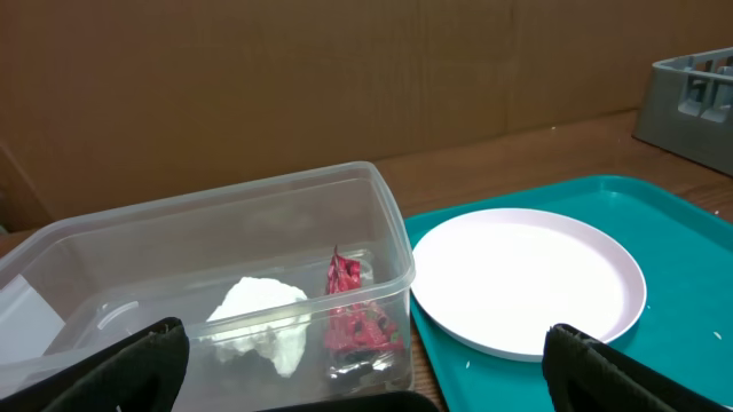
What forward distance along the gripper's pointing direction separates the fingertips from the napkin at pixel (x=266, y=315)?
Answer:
Around 3.3 in to go.
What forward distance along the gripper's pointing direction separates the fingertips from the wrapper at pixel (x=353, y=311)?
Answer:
Around 3.5 in to go.
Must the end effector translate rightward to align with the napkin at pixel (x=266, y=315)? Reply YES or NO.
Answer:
NO
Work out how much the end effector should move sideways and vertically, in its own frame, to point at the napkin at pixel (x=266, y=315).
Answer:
Aligning the claw with the napkin at pixel (x=266, y=315) in the gripper's frame takes 2.1 in left and 2.7 in down.
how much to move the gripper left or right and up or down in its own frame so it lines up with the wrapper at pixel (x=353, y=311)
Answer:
It's 0.3 in left and 2.8 in down in the gripper's frame.
